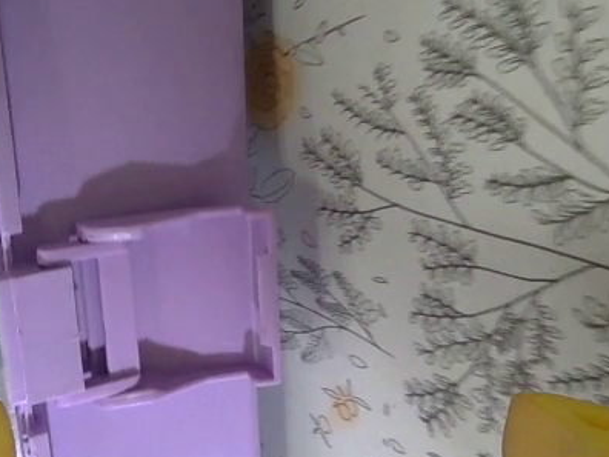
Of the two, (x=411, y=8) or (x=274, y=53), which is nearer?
(x=411, y=8)

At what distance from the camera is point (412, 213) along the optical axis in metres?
0.14

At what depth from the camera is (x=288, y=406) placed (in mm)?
203

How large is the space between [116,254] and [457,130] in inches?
3.05

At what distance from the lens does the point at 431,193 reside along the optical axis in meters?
0.14

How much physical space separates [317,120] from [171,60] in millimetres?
46

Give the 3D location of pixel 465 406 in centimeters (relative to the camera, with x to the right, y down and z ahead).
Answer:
(3.6, 4.1, 14.3)

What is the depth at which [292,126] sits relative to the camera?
0.17 metres

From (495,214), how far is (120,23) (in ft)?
0.30

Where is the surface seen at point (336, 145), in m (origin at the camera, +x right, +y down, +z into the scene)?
(0.008, -0.022, 0.161)

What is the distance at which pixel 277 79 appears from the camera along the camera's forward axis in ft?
0.58

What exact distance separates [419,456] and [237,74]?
0.11 metres

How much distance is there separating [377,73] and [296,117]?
1.36 inches

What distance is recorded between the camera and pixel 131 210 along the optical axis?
0.14m

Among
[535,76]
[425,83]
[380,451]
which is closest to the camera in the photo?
[535,76]

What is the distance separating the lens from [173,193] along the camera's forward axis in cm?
14.2

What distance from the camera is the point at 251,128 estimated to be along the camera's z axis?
0.19 metres

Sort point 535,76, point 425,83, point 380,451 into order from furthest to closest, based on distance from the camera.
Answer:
point 380,451, point 425,83, point 535,76

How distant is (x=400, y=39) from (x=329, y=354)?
0.301ft

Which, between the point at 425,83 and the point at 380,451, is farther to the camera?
the point at 380,451

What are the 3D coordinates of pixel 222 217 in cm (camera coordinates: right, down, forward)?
(-2.0, -0.3, 14.2)

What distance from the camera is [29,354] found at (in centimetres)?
11.9
